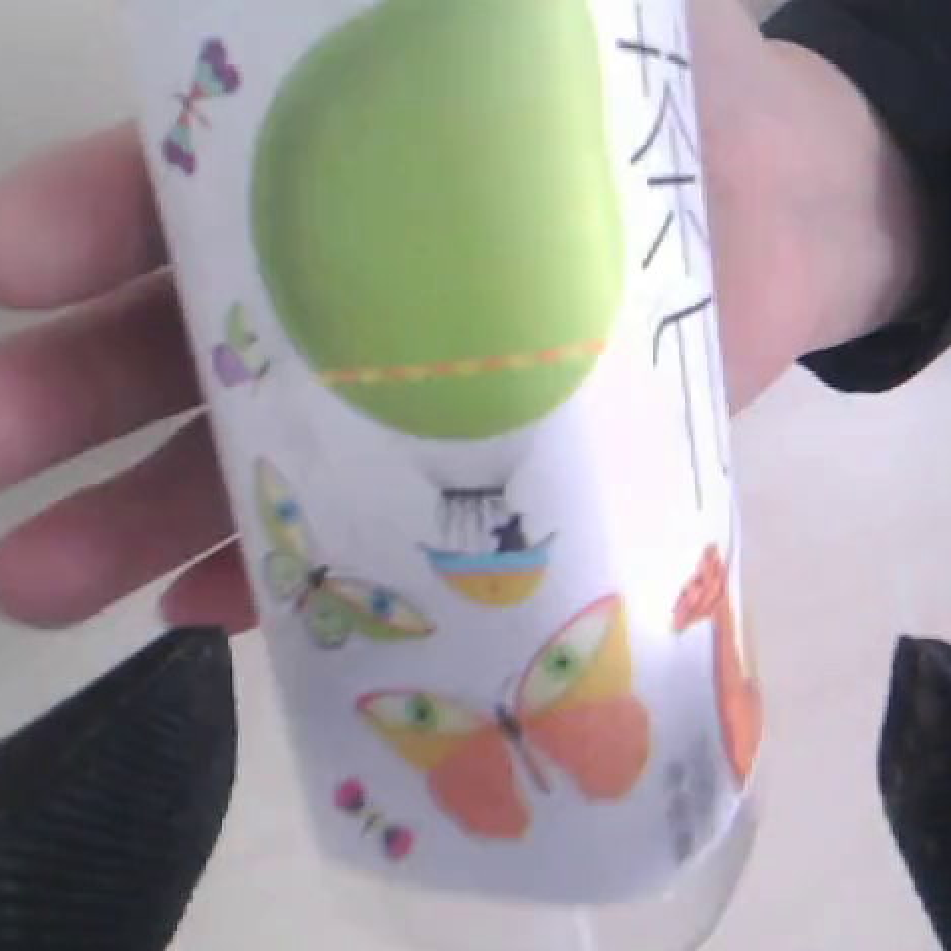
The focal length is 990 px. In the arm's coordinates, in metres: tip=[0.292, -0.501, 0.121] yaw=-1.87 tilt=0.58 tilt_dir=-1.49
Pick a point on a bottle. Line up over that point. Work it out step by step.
Bottle: at (466, 504)
Spot straight below the gripper: (575, 703)
Gap right in the picture ≈ -0.021 m
Gap up in the picture ≈ 0.029 m
Picture right, in the arm's axes = (cos(yaw), sin(yaw)) = (cos(-1.87), sin(-1.87)) = (-0.295, -0.956)
Picture up, in the arm's axes = (-sin(yaw), cos(yaw)) = (0.956, -0.295)
Move = gap right × picture right + gap up × picture up = -0.021 × (-0.295, -0.956) + 0.029 × (0.956, -0.295) = (0.034, 0.012) m
New position = tip + move = (0.292, -0.501) + (0.034, 0.012) = (0.326, -0.489) m
Distance to move = √(0.034² + 0.012²) = 0.036 m
Lined up already (within 0.02 m)? 0.036 ≥ 0.02, so no
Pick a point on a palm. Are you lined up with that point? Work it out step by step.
Palm: at (786, 222)
Spot straight below the gripper: (575, 703)
Gap right in the picture ≈ 0.051 m
Gap up in the picture ≈ 0.060 m
Picture right, in the arm's axes = (cos(yaw), sin(yaw)) = (cos(-1.87), sin(-1.87)) = (-0.295, -0.956)
Picture up, in the arm's axes = (-sin(yaw), cos(yaw)) = (0.956, -0.295)
Move = gap right × picture right + gap up × picture up = 0.051 × (-0.295, -0.956) + 0.060 × (0.956, -0.295) = (0.042, -0.066) m
New position = tip + move = (0.292, -0.501) + (0.042, -0.066) = (0.334, -0.567) m
Distance to move = √(0.042² + (-0.066)²) = 0.078 m
Lined up (within 0.02 m)? 0.078 ≥ 0.02, so no
